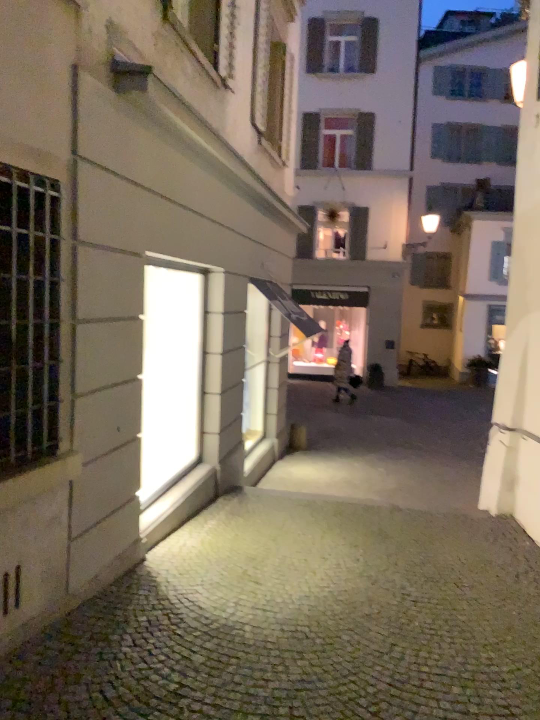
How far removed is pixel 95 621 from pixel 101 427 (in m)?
1.03

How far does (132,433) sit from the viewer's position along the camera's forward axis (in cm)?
383

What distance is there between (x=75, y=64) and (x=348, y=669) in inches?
130

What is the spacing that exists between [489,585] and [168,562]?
7.28 feet

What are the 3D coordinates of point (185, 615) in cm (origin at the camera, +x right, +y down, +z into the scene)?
(-47, 149, 339)

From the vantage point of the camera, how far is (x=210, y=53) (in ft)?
15.9

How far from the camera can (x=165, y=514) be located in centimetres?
472

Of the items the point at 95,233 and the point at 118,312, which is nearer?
the point at 95,233

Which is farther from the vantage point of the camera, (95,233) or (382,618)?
(382,618)

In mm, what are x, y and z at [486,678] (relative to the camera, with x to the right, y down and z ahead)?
(1080, 1615, 2971)

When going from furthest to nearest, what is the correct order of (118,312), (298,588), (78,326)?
(298,588), (118,312), (78,326)

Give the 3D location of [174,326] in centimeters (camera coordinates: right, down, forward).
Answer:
(-74, -20, 467)

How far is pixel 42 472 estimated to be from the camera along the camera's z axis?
2.88 m

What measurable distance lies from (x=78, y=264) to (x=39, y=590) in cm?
166

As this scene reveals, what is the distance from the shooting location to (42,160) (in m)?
2.76

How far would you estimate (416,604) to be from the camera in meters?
3.77

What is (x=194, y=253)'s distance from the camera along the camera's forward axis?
4.72 meters

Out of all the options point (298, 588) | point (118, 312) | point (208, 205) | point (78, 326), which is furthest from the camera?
point (208, 205)

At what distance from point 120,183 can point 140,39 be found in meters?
0.95

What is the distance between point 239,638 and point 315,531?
186 cm

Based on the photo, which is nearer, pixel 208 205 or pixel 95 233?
pixel 95 233

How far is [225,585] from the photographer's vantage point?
12.6 ft

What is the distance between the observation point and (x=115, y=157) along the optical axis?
3363mm
